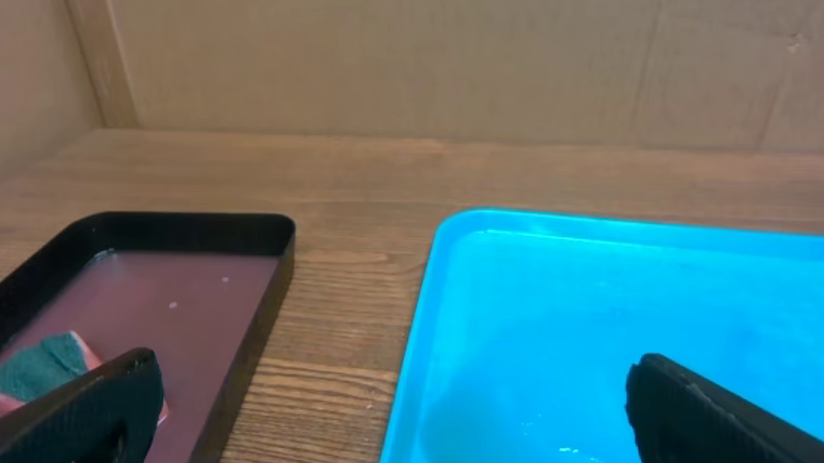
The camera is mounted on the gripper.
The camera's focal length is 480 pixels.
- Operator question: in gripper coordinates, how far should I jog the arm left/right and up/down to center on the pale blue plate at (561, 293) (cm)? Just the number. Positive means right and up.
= [12.2, -14.3]
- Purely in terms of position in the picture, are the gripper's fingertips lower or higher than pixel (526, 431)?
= higher
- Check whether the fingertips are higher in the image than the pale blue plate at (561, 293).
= no
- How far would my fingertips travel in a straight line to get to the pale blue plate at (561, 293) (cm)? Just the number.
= 29.0
